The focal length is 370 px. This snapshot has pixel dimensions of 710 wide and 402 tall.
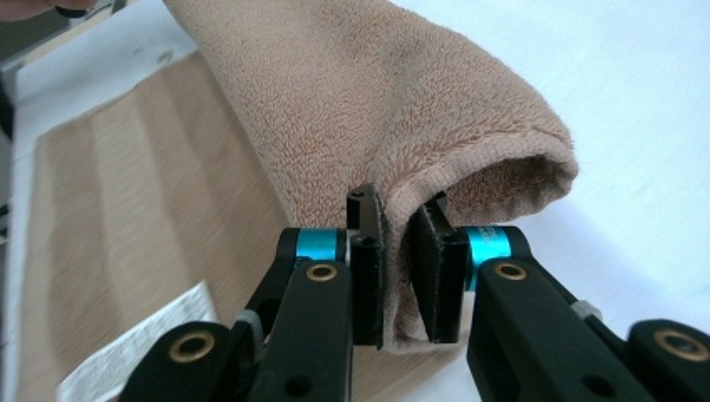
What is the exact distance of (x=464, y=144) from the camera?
0.318 ft

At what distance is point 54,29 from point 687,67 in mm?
683

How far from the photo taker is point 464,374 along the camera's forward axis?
0.504ft

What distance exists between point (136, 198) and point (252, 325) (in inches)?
9.71

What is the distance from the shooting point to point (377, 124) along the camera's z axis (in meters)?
0.16

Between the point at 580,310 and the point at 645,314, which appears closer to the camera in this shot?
the point at 580,310

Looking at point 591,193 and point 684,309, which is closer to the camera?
point 684,309

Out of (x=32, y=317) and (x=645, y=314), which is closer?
(x=645, y=314)

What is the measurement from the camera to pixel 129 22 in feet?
1.44

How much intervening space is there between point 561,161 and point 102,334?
0.808ft

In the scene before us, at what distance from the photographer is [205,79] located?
0.33 meters

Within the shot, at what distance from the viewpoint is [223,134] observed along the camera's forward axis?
0.902 feet

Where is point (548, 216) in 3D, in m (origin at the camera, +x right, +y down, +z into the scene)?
(0.097, 0.008, 0.182)

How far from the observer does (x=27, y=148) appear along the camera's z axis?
343 millimetres

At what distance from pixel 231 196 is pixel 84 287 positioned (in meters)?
0.11

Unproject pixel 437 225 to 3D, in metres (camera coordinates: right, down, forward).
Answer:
(0.019, 0.006, 0.084)

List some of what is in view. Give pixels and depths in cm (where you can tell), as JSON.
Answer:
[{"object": "label", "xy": [133, 355]}, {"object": "mat", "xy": [211, 183], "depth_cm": 25.2}]

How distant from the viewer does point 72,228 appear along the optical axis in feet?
0.86
